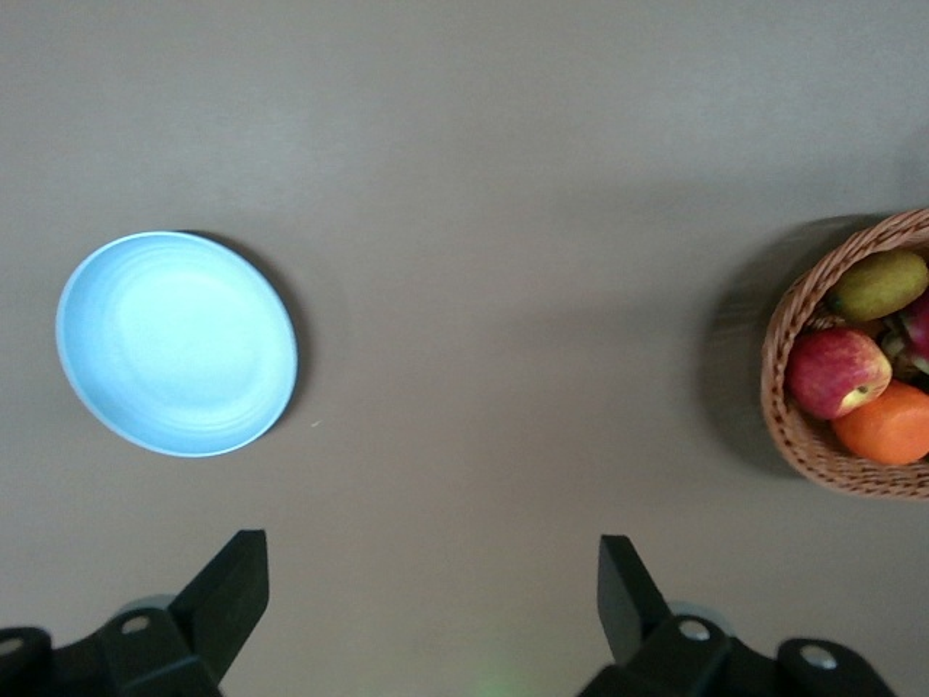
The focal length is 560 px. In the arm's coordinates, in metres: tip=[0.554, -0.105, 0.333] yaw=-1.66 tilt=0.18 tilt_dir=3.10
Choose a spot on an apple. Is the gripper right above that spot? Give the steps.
Apple: at (836, 372)
Where the gripper would land: (452, 322)
Offset right in the image: about 0.293 m
Offset up in the image: about -0.028 m
Image right, in the arm's axes = (cos(yaw), sin(yaw)) = (cos(-1.66), sin(-1.66)) = (-0.089, -0.996)
Image up, in the arm's axes = (-sin(yaw), cos(yaw)) = (0.996, -0.089)
Move = offset right * image right + offset up * image up = 0.293 * (-0.089, -0.996) + (-0.028) * (0.996, -0.089) = (-0.054, -0.289) m
New position = tip + move = (0.554, -0.105) + (-0.054, -0.289) = (0.500, -0.394) m
Distance to move = sqrt((-0.054)^2 + (-0.289)^2) = 0.294 m
Lined up (within 0.02 m)? 0.294 >= 0.02, so no
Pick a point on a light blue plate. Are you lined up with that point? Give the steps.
Light blue plate: at (174, 343)
Where the gripper would land: (452, 322)
Offset right in the image: about -0.245 m
Offset up in the image: about -0.011 m
Image right, in the arm's axes = (cos(yaw), sin(yaw)) = (cos(-1.66), sin(-1.66)) = (-0.089, -0.996)
Image up, in the arm's axes = (-sin(yaw), cos(yaw)) = (0.996, -0.089)
Move = offset right * image right + offset up * image up = -0.245 * (-0.089, -0.996) + (-0.011) * (0.996, -0.089) = (0.011, 0.245) m
New position = tip + move = (0.554, -0.105) + (0.011, 0.245) = (0.565, 0.140) m
Distance to move = sqrt(0.011^2 + 0.245^2) = 0.245 m
Lined up (within 0.02 m)? 0.245 >= 0.02, so no
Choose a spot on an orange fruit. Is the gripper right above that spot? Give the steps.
Orange fruit: at (889, 424)
Where the gripper would land: (452, 322)
Offset right in the image: about 0.348 m
Offset up in the image: about -0.076 m
Image right, in the arm's axes = (cos(yaw), sin(yaw)) = (cos(-1.66), sin(-1.66)) = (-0.089, -0.996)
Image up, in the arm's axes = (-sin(yaw), cos(yaw)) = (0.996, -0.089)
Move = offset right * image right + offset up * image up = 0.348 * (-0.089, -0.996) + (-0.076) * (0.996, -0.089) = (-0.107, -0.340) m
New position = tip + move = (0.554, -0.105) + (-0.107, -0.340) = (0.447, -0.445) m
Distance to move = sqrt((-0.107)^2 + (-0.340)^2) = 0.356 m
Lined up (within 0.02 m)? 0.356 >= 0.02, so no
